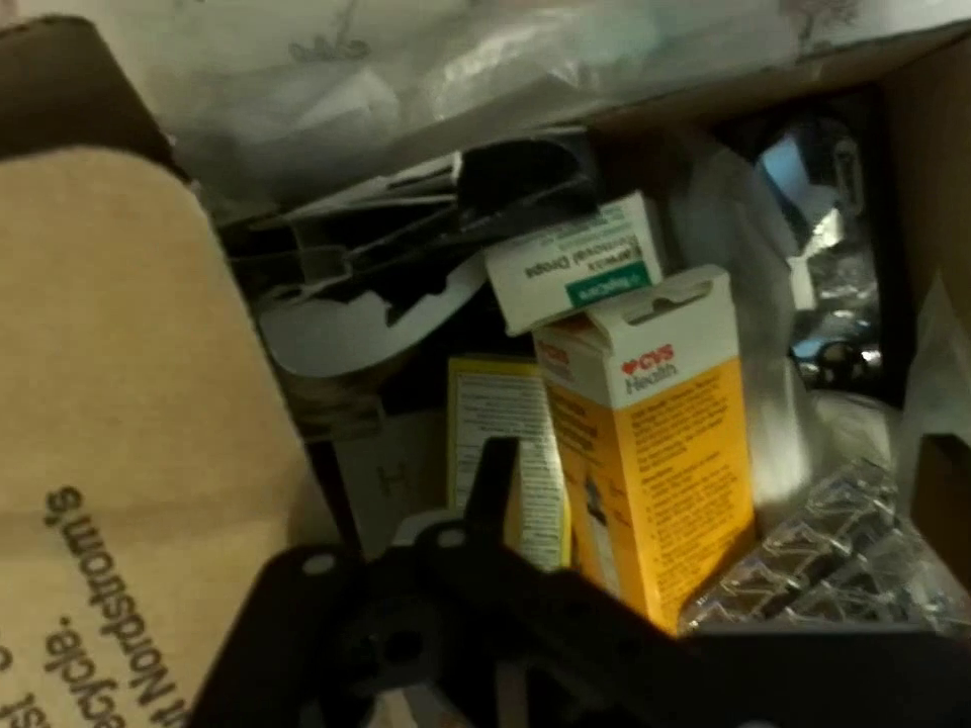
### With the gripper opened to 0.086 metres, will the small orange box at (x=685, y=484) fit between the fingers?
Yes

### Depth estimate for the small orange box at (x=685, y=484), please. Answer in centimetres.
Roughly 22.0 centimetres

